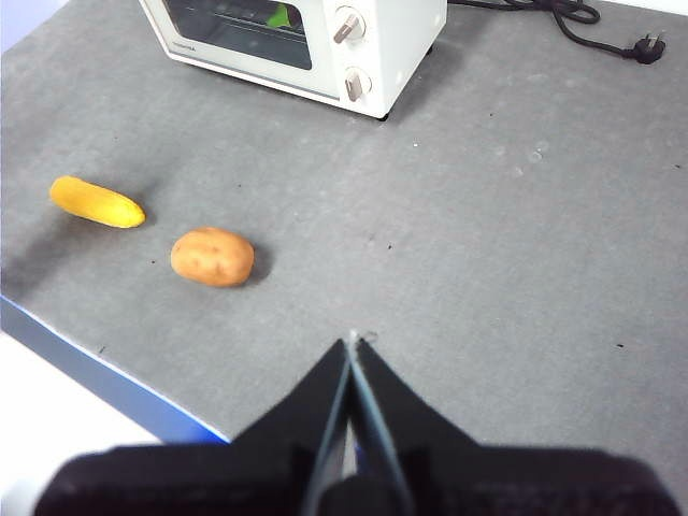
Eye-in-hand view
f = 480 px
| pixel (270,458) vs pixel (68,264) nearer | pixel (270,458) |
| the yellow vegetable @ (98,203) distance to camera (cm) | 58.0 |
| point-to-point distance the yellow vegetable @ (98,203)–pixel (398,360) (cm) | 39.8 |
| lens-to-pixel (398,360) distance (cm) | 48.1 |
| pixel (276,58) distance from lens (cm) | 62.4 |
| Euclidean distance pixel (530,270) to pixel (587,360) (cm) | 10.5 |
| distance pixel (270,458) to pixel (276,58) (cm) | 63.8 |
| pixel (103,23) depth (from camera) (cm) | 83.0 |
